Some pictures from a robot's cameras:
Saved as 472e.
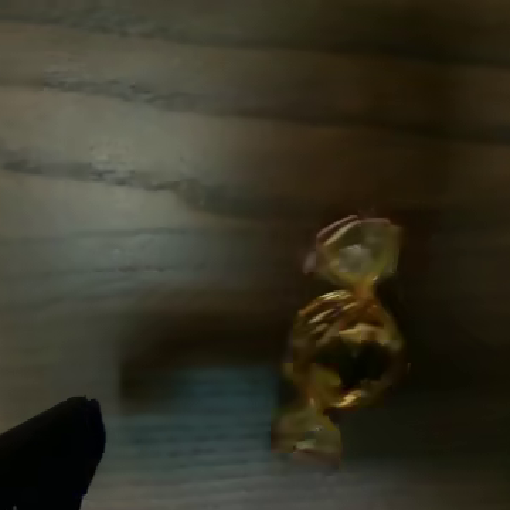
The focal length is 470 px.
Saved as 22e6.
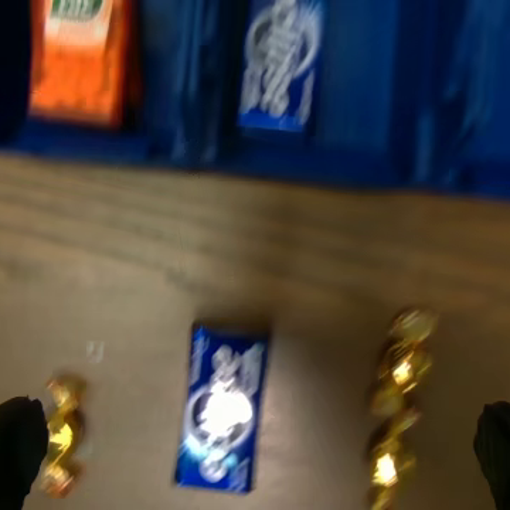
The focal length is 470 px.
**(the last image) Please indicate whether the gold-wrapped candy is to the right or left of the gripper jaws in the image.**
left

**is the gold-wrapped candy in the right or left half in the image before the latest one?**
right

